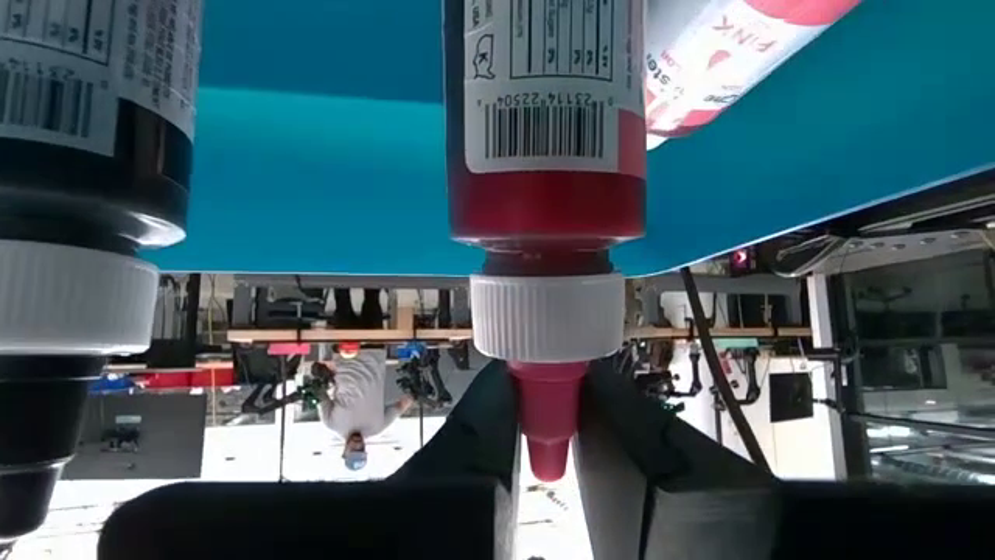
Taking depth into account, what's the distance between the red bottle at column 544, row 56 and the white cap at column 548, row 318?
roughly 4.1 cm
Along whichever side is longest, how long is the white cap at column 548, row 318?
roughly 2.7 cm
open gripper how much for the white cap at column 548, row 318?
roughly 1.4 cm
